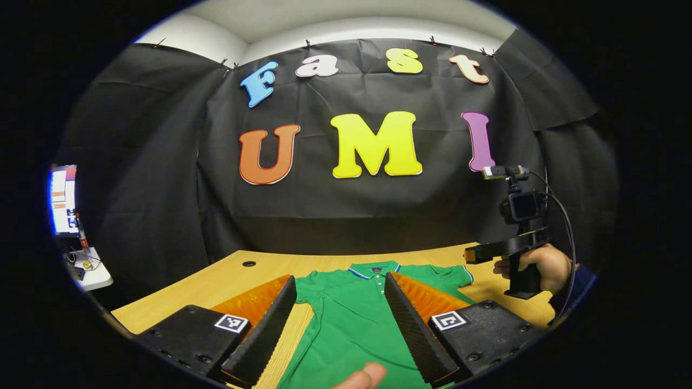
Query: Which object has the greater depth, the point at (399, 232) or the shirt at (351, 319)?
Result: The farther one is the point at (399, 232).
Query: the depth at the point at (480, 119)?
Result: 53.5 cm or so.
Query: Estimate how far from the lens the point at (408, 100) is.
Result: It's roughly 62.7 cm from the lens.
